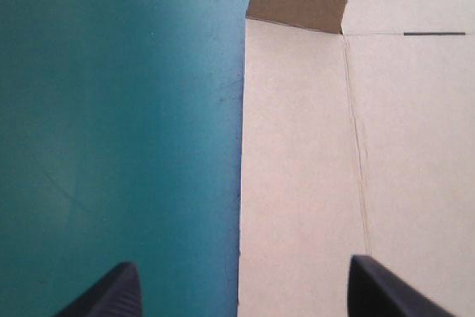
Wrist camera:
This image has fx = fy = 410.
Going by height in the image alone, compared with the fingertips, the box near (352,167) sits higher.
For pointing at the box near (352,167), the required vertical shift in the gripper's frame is down.
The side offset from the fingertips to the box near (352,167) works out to 9.4 centimeters to the right.
